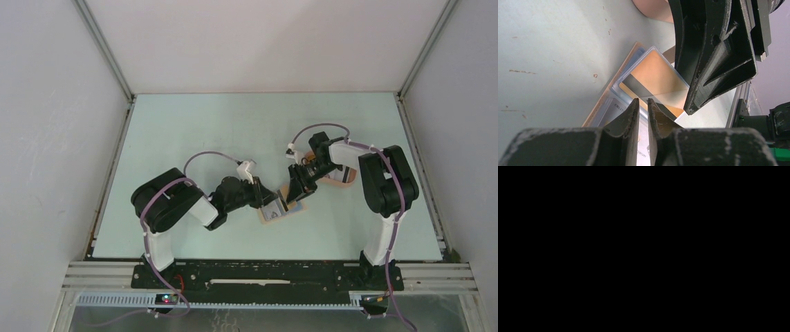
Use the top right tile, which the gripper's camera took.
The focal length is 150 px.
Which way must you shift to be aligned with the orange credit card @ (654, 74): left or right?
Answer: right
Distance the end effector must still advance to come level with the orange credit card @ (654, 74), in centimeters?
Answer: 2.7 centimeters
